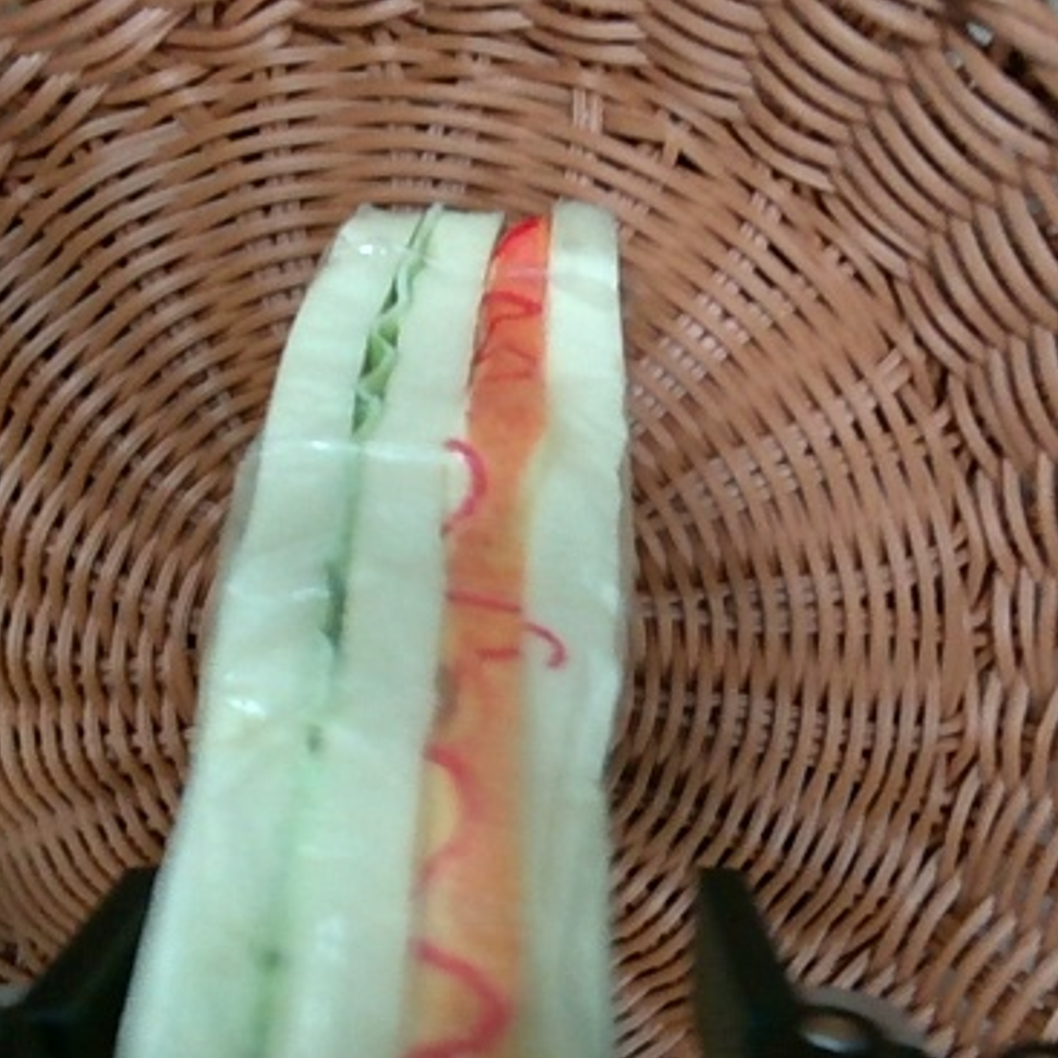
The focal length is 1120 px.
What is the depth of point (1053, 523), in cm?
19.1
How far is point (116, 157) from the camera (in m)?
0.202
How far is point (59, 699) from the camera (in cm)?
21.9
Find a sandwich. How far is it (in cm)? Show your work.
Pixel: (419, 794)
Opposite edges: (201, 710), (613, 722)
Span in pixels = sqrt((613 - 201)^2 + (722 - 710)^2) = 412 px
True span ≈ 4.8 cm
Distance = focal length * true span / span in pixels = 1120 * 4.8 / 412 = 13.0 cm
